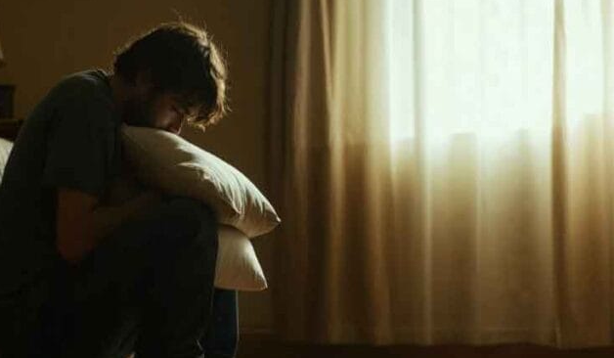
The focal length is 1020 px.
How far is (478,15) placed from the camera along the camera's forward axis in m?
3.14

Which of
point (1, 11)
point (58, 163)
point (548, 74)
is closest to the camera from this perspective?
point (58, 163)

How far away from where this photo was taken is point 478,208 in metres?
3.07

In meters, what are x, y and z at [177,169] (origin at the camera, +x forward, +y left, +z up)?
(1.66, 0.21, 0.02)

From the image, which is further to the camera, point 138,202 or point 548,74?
point 548,74

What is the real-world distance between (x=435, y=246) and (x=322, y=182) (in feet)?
1.34

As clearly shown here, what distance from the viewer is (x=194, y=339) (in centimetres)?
161

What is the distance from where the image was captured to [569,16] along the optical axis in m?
3.05

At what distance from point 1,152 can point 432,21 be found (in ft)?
5.28

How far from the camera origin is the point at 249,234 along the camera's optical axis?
194cm

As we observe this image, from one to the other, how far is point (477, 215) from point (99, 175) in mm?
1695

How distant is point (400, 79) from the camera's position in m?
3.22

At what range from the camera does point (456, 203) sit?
312cm

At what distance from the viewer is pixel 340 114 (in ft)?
10.7

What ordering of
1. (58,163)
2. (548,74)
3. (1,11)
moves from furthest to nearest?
(1,11), (548,74), (58,163)

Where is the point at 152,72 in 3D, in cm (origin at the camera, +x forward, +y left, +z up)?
(171, 26, 18)

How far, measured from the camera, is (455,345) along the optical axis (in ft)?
10.2

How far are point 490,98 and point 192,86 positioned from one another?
62.6 inches

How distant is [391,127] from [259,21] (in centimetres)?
63

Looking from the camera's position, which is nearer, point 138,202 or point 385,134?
point 138,202

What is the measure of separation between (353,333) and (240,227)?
1337 mm

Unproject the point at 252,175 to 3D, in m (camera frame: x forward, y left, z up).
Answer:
(3.45, 0.18, 0.01)

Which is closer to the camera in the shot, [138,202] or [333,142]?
[138,202]
